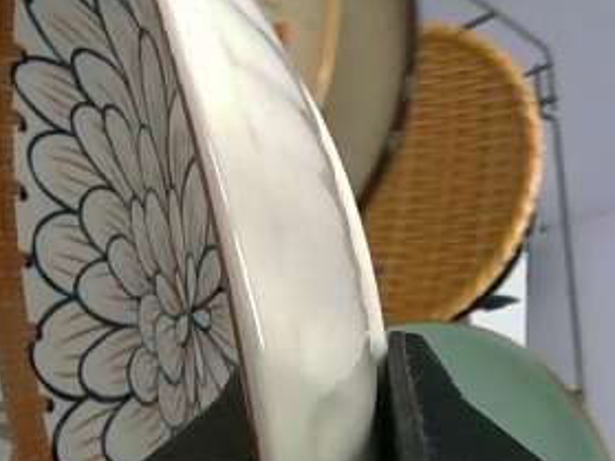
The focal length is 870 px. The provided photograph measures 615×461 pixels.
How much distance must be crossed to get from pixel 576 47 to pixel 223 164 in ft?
1.830

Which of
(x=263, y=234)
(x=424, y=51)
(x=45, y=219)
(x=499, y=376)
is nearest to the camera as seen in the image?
(x=263, y=234)

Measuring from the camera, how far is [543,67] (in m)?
0.597

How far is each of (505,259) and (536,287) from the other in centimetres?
40.4

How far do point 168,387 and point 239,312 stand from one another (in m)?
0.137

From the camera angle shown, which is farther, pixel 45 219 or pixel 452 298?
pixel 452 298

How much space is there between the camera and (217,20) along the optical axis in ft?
0.321

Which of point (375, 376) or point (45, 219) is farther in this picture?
point (45, 219)

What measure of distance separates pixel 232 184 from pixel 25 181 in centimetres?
17.0

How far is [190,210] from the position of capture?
0.182 metres

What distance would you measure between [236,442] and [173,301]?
0.370 ft

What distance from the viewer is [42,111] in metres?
0.227

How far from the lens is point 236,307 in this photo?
0.085 metres

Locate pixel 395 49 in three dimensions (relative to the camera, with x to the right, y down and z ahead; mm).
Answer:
(34, -69, 330)

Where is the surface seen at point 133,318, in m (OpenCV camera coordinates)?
(-0.046, 0.023, 0.232)

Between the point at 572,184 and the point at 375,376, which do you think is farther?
the point at 572,184

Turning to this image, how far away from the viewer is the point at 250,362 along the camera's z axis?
0.281 feet

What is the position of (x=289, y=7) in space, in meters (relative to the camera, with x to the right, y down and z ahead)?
(-0.006, -0.082, 0.319)

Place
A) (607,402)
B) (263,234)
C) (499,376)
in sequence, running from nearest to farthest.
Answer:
(263,234), (499,376), (607,402)

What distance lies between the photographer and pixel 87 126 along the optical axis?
218 millimetres

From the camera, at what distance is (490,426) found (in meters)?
0.097

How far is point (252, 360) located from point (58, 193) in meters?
0.164

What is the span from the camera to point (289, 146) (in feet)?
0.329
